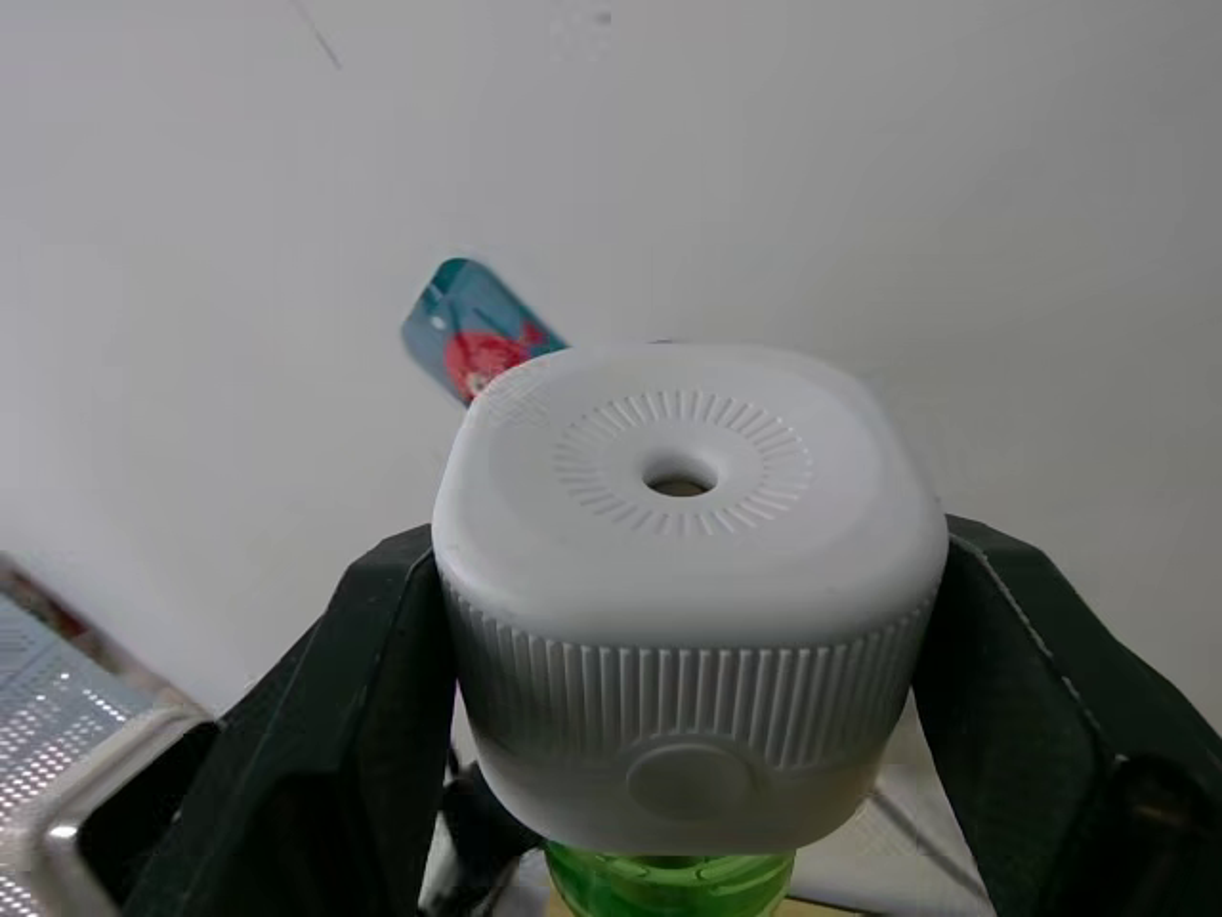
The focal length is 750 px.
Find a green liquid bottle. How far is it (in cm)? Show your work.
Position in the image: (596, 883)
Endpoints: (555, 880), (788, 887)
Size in pixels = sqrt((788 - 555)^2 + (887 - 880)^2) = 233 px
Real size ≈ 3.4 cm
Distance = focal length * real size / size in pixels = 750 * 3.4 / 233 = 10.9 cm
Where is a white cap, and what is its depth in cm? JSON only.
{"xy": [690, 539], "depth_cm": 7.4}
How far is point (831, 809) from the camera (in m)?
0.084
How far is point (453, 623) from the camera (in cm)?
8.0
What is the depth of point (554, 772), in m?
0.081
